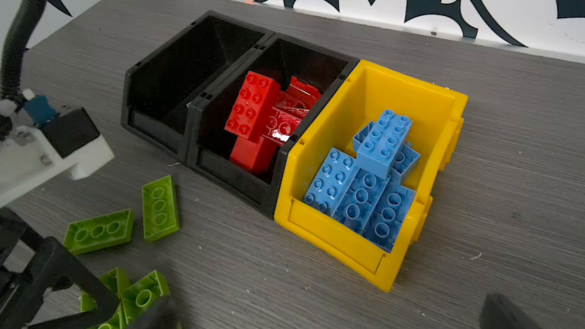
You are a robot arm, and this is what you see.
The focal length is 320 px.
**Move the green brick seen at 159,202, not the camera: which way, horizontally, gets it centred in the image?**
Right

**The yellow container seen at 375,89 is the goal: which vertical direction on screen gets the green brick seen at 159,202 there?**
Up

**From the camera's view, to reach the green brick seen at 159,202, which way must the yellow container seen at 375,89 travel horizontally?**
Left

